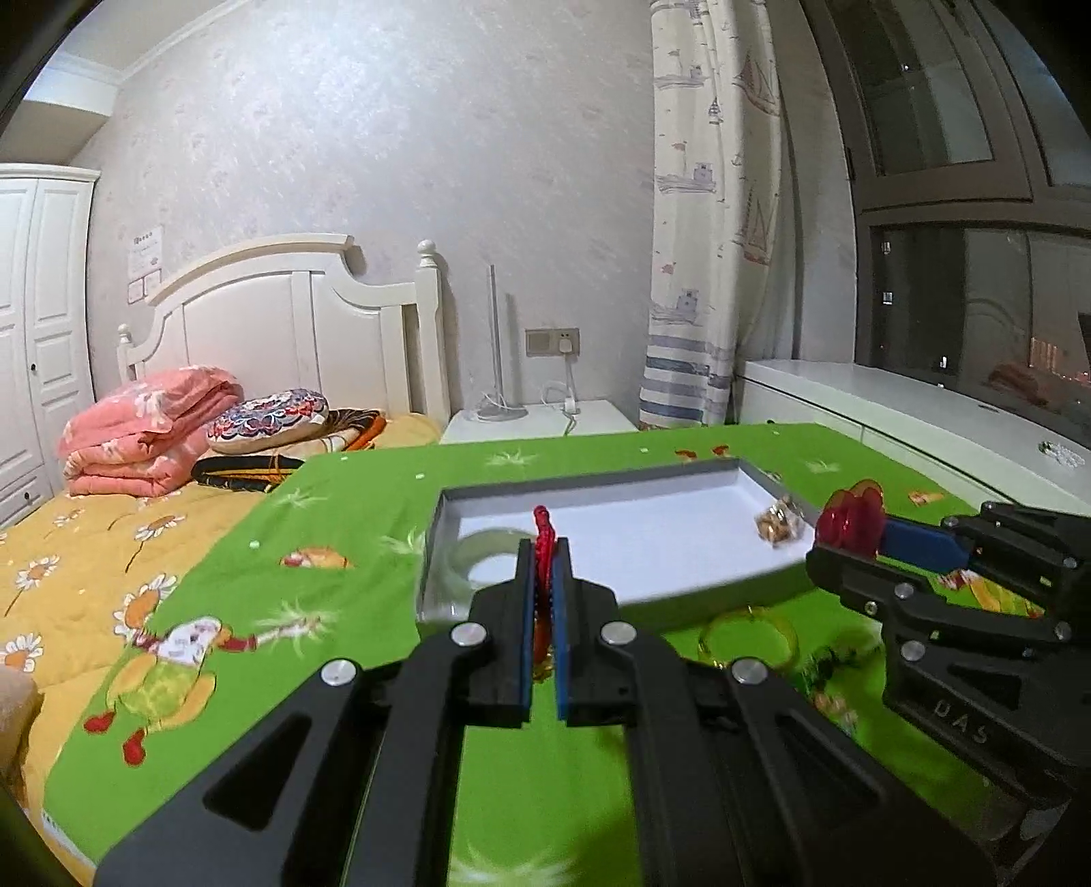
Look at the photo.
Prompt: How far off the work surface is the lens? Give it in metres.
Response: 0.179 metres

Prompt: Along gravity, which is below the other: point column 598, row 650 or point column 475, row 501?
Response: Point column 475, row 501

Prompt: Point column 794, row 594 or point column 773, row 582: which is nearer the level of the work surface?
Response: Point column 794, row 594

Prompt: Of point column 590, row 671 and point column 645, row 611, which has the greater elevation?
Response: Point column 590, row 671

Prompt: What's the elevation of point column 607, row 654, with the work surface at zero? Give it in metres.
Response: 0.121 metres

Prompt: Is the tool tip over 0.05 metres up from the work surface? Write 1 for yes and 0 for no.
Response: 1

